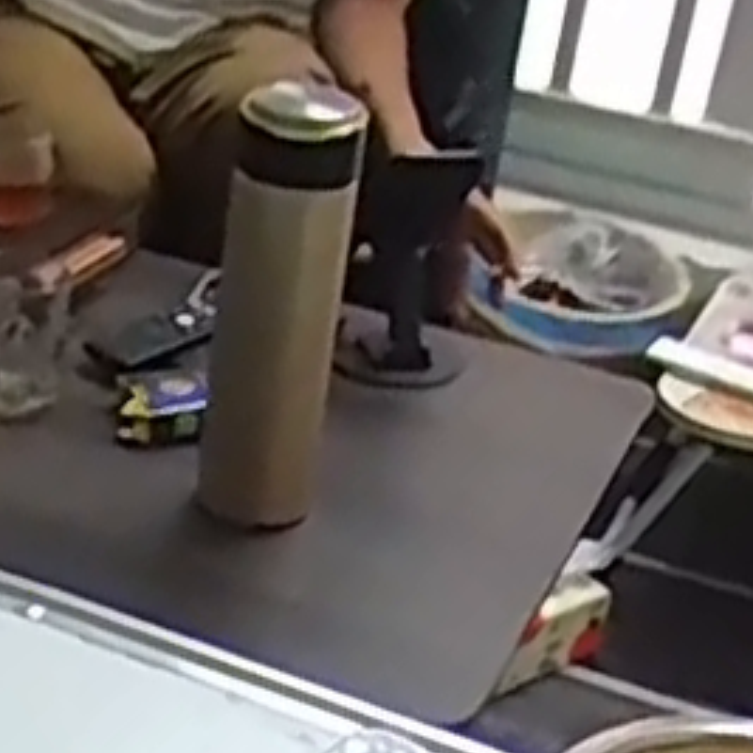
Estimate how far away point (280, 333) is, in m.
0.852
